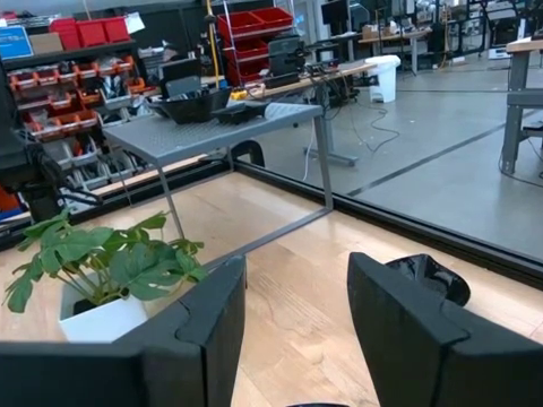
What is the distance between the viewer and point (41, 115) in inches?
76.14

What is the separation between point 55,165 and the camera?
0.623 m

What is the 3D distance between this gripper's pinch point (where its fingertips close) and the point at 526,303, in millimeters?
309

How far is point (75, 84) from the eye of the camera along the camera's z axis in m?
1.941

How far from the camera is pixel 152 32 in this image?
3.763 m

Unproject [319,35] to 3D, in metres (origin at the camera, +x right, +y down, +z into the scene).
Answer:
(0.675, -2.378, 5.197)

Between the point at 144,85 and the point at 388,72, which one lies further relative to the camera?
the point at 388,72

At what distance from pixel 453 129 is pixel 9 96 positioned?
369.4cm

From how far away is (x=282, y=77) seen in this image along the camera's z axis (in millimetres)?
2711

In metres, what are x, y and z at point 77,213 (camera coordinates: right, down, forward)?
(-0.361, 0.018, 0.663)

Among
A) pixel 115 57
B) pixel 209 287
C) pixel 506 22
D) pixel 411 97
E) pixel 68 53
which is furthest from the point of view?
pixel 506 22

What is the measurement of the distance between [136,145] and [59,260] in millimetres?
217

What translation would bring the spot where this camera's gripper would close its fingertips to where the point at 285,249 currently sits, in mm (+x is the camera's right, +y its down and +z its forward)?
(11, 40, 359)

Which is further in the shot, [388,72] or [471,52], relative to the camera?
[471,52]

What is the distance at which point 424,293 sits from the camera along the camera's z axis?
0.256 feet

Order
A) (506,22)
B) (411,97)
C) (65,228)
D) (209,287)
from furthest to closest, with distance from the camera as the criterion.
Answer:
(506,22), (411,97), (65,228), (209,287)

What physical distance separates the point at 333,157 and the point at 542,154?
5.039 feet

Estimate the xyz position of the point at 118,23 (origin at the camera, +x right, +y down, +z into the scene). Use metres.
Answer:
(-0.855, -1.005, 1.994)

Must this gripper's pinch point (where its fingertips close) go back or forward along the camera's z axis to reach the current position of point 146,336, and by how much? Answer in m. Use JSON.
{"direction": "back", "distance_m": 0.051}

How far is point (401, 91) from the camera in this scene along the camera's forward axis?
529.4 cm

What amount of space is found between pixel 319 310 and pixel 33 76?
2.092 meters

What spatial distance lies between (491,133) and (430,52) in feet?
10.386

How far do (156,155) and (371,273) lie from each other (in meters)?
0.346

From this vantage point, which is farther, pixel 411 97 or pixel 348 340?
pixel 411 97

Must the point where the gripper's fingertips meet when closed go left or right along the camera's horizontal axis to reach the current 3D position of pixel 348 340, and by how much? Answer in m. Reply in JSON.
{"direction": "right", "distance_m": 0.060}

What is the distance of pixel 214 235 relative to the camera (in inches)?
21.02

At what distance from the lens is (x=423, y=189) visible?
8.278 ft
